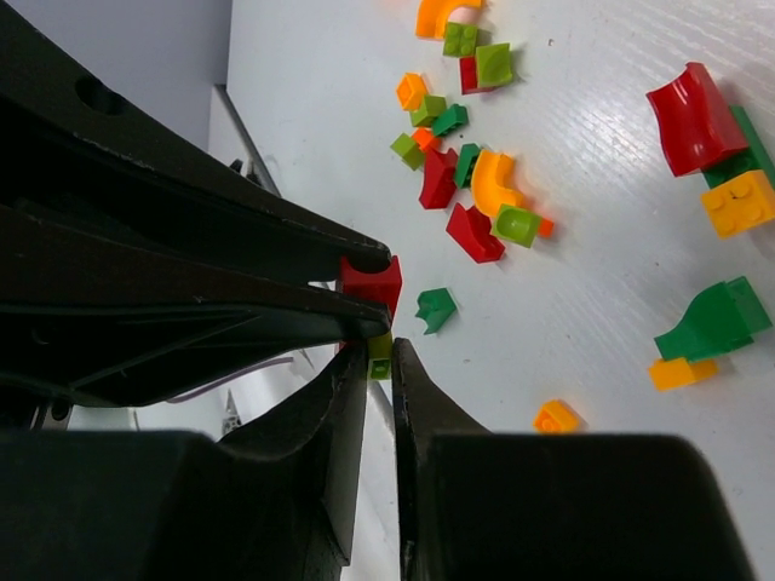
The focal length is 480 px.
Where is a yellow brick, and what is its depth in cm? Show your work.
Location: (741, 205)
Edge pixels: (731, 180), (751, 226)
Apparent size = √((751 − 731)² + (226 − 180)²) = 50 px
True size ≈ 1.5 cm
Depth = focal length × true size ÷ apparent size = 480 × 1.5 ÷ 50 = 14.4 cm
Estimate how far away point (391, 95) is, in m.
0.324
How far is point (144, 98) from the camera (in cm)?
66.9
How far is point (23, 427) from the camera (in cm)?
11.4
